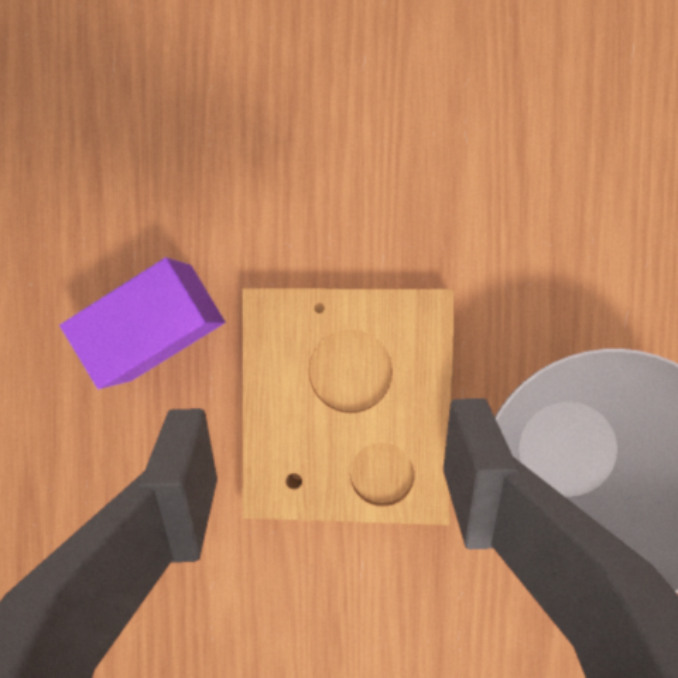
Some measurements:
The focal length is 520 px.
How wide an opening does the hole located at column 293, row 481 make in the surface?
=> Roughly 1 centimeter
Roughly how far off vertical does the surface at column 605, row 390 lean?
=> Roughly 37 deg
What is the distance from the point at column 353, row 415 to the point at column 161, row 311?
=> Roughly 13 centimeters
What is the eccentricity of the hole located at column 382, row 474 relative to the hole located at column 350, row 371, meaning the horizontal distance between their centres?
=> Roughly 7 centimeters
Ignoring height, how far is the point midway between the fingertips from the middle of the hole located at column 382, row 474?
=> Roughly 6 centimeters
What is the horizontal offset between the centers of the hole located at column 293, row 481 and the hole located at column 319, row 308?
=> Roughly 11 centimeters
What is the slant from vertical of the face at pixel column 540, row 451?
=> Roughly 90 deg
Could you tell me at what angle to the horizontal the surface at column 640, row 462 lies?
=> Roughly 52 deg
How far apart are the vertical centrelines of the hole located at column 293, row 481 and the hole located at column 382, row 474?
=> Roughly 5 centimeters
